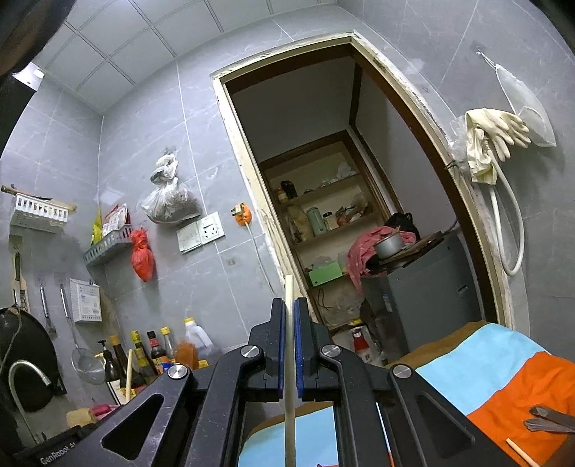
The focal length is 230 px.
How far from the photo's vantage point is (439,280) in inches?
36.76

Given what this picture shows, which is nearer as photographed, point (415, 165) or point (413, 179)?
point (415, 165)

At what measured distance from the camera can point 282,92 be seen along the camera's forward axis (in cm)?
139.5

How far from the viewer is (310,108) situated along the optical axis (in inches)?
64.89

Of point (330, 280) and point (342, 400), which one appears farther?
point (330, 280)

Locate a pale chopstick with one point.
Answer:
(289, 293)

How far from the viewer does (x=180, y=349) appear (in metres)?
0.59

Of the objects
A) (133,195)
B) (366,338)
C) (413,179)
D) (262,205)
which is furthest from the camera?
(366,338)

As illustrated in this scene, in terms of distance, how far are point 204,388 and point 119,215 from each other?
0.92 metres

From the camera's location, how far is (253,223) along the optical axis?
718mm

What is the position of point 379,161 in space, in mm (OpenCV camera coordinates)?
(741, -592, 1718)

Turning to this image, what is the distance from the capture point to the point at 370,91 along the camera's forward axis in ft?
4.14

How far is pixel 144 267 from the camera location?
67.5 centimetres

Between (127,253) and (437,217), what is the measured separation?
1602 millimetres

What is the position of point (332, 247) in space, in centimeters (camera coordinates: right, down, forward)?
(39.7, 12.2, 200.9)

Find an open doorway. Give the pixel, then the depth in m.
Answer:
(340, 218), 2.012 m

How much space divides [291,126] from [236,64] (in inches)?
38.84

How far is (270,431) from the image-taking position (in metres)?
0.30

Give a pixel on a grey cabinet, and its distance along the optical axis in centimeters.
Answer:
(427, 290), 92.9 centimeters

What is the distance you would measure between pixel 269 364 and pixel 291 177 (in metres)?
2.18
